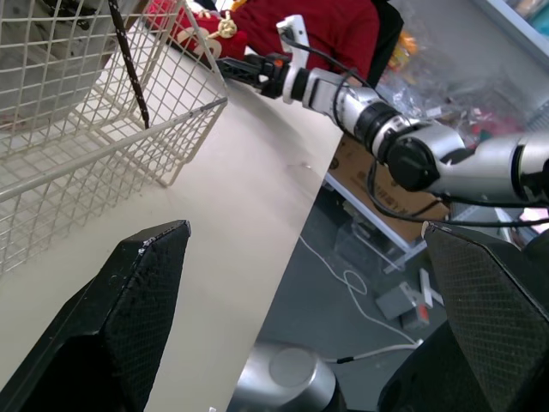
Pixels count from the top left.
Q: Tell me if pixel column 220, row 393 is farther away than pixel column 268, row 263. True or false?
A: false
Q: Which is farther away in this picture, pixel column 200, row 393 or pixel column 225, row 324?
A: Comparing how far pixel column 200, row 393 and pixel column 225, row 324 are from the camera, the farther is pixel column 225, row 324.
Q: Give an estimate of the distance between pixel column 268, row 263 and pixel column 178, row 138.
A: Straight-line distance, pixel column 268, row 263 to pixel column 178, row 138: 5.6 inches.
Q: How far back from the lens is pixel column 250, row 181?
A: The distance from the camera to pixel column 250, row 181 is 15.8 inches.
